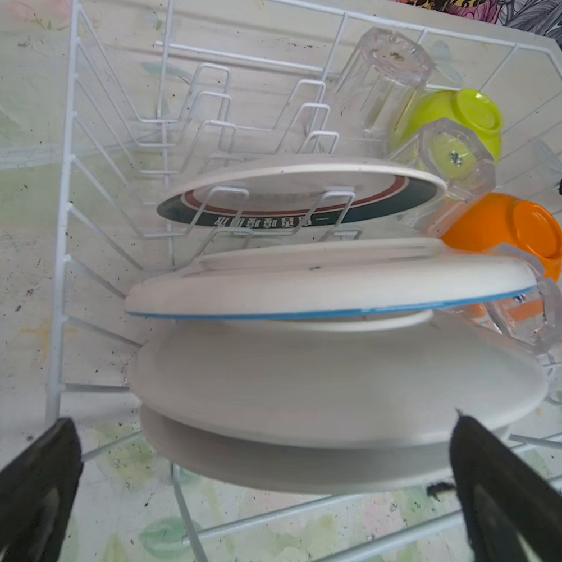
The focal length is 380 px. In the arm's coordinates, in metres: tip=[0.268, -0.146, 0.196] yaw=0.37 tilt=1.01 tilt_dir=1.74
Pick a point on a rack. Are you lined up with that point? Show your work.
Rack: pixel (268, 60)
Where the gripper would land if lowered straight down: (180, 452)
Error right in the image ~ 0.058 m
Error up in the image ~ 0.358 m
Image right, in the arm's axes = (cos(yaw), sin(yaw)) = (cos(0.37), sin(0.37)) = (0.932, 0.362)
Image up, in the arm's axes = (-sin(yaw), cos(yaw)) = (-0.362, 0.932)
Move = error right * image right + error up * image up = 0.058 * (0.932, 0.362) + 0.358 * (-0.362, 0.932) = (-0.076, 0.355) m
Goal = tip + move = (0.268, -0.146) + (-0.076, 0.355) = (0.192, 0.209) m
Distance to move = sqrt((-0.076)**2 + 0.355**2) = 0.363 m
Lined up (within 0.02 m)? 0.363 >= 0.02, so no
